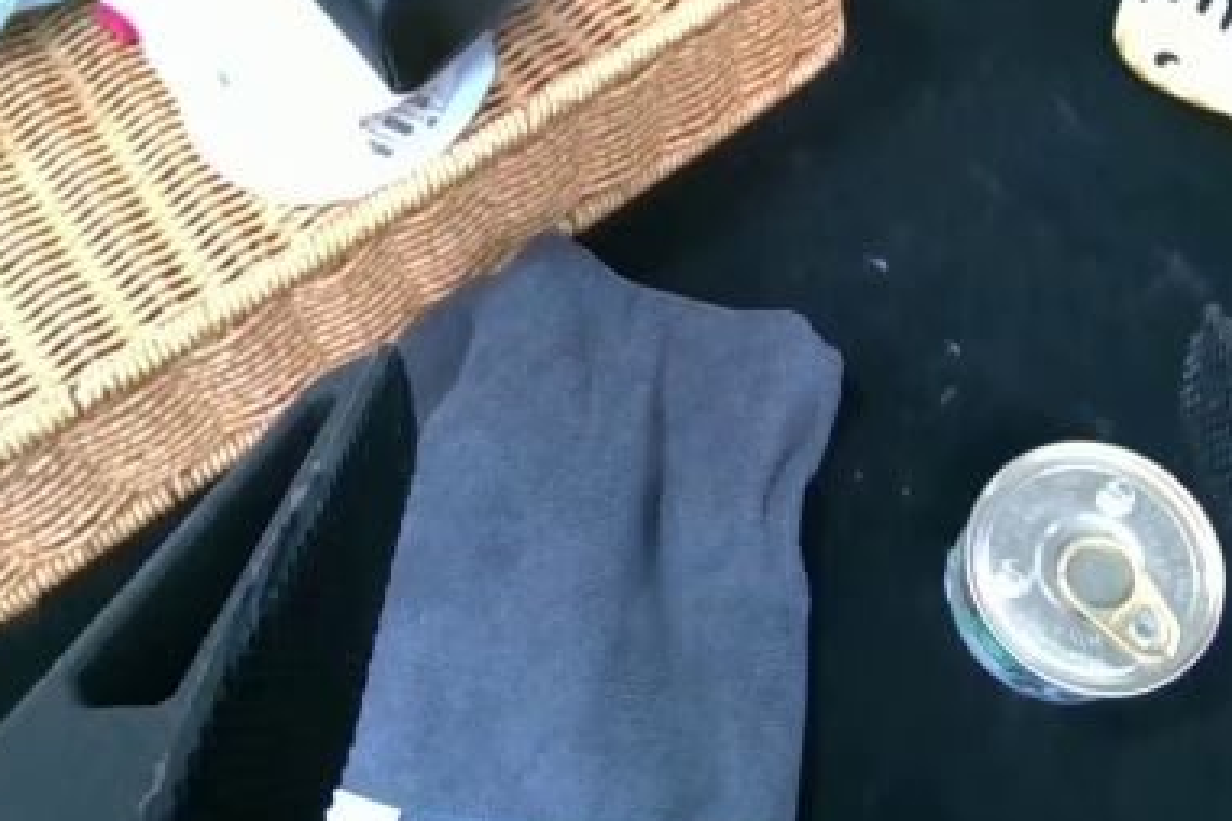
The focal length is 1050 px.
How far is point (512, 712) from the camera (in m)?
0.268
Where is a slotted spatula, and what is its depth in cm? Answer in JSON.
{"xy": [1181, 46], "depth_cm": 35.8}
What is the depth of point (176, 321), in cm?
25.7
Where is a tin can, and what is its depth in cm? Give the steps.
Pixel: (1081, 583)
Edge pixels: (1084, 444), (1084, 699)
Size in pixels = 699 - 444 = 255 px
Physical size ≈ 6.6 cm
Depth = focal length * physical size / size in pixels = 1050 * 6.6 / 255 = 27.2 cm
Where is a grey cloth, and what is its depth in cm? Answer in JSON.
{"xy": [580, 732], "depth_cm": 26.7}
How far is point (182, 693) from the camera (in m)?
0.076
